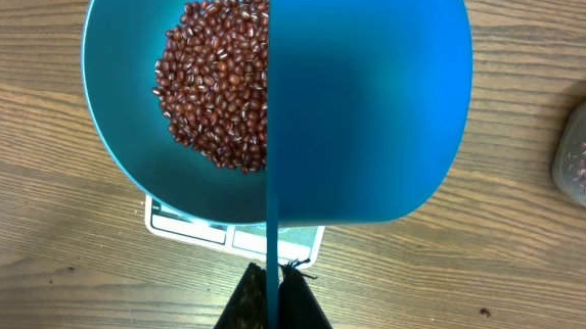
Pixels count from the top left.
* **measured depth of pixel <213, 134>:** 8.9 inches
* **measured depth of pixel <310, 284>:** 12.0 inches
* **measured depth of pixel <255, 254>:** 11.2 inches
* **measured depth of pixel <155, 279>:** 12.2 inches
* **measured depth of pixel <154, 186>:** 7.5 inches
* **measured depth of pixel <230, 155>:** 9.1 inches
